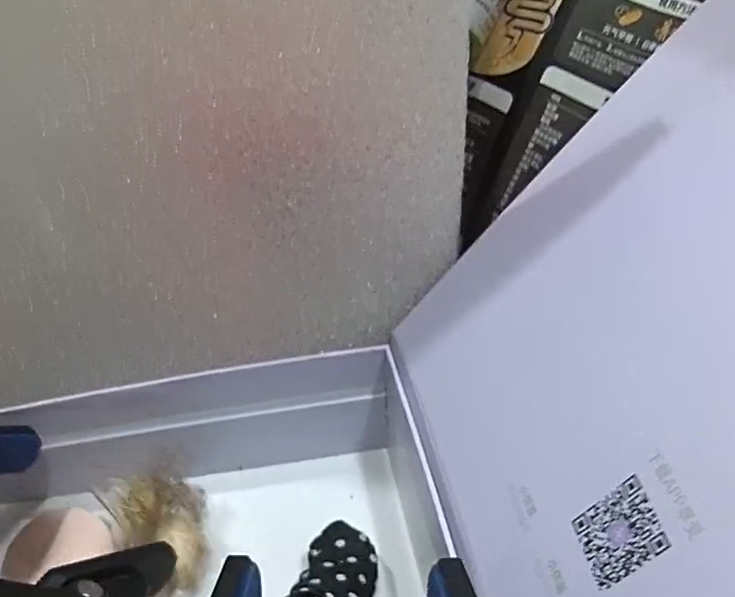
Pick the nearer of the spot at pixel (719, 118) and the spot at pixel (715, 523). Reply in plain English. Between the spot at pixel (719, 118) and the spot at pixel (715, 523), the one closer to the camera is the spot at pixel (715, 523).
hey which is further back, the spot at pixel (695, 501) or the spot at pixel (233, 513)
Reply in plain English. Comparing how far the spot at pixel (695, 501) and the spot at pixel (233, 513) are from the camera, the farther is the spot at pixel (233, 513).
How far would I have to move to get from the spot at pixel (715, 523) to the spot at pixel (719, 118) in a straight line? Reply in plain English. The distance from the spot at pixel (715, 523) to the spot at pixel (719, 118) is 103 millimeters.
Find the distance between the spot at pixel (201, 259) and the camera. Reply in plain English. The distance from the camera to the spot at pixel (201, 259) is 198 millimeters.
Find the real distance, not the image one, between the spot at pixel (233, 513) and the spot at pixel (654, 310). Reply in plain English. The straight-line distance between the spot at pixel (233, 513) and the spot at pixel (654, 310) is 171 millimeters.
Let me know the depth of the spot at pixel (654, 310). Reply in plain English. The scene depth at the spot at pixel (654, 310) is 123 millimeters.
